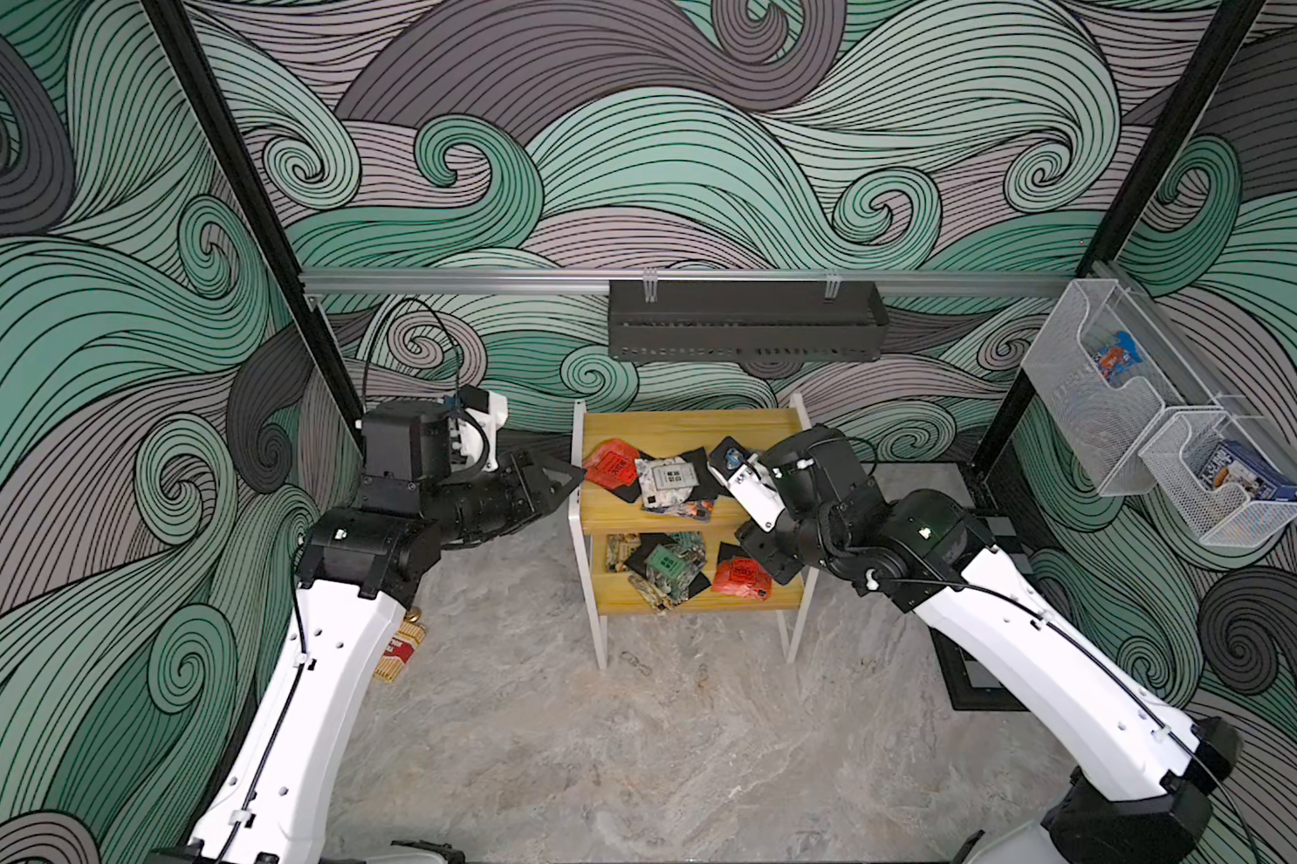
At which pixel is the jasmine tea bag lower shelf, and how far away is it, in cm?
(667, 570), 86.5 cm
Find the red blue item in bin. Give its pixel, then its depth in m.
(1113, 360), 0.854 m
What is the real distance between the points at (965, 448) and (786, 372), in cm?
41.7
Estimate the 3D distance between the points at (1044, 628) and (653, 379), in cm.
80.8
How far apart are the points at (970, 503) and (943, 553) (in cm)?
84.0
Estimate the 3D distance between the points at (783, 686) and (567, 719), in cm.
32.1
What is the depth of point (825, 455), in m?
0.485
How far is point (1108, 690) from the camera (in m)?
0.419
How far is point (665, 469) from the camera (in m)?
0.750
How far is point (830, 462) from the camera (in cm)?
48.7
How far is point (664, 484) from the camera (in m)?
0.739
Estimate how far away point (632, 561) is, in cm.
86.7
